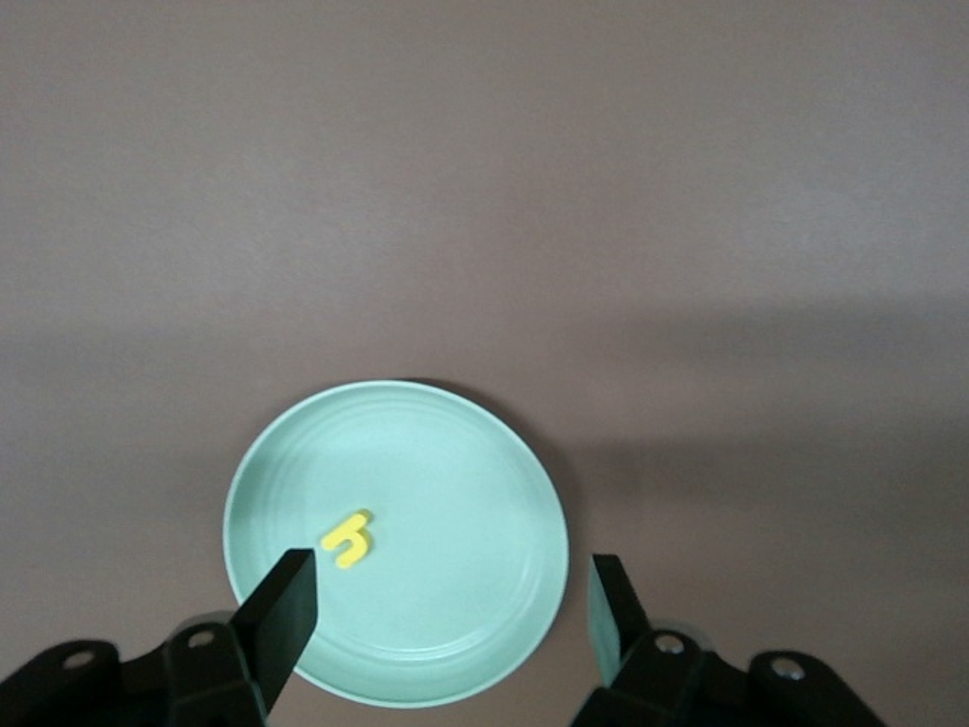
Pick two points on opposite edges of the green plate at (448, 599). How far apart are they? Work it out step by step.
Real span ≈ 19.7 cm
Opposite edges: (291, 410), (505, 674)
Span in pixels = sqrt((505 - 291)^2 + (674 - 410)^2) = 340 px
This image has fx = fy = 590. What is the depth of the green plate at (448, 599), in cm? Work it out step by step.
Depth = focal length * real span / span in pixels = 590 * 19.7 / 340 = 34.2 cm
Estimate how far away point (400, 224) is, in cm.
33.3
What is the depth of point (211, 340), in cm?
34.8
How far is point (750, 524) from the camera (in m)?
0.35
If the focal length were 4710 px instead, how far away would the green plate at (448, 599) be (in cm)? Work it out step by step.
Depth = focal length * real span / span in pixels = 4710 * 19.7 / 340 = 272.9 cm
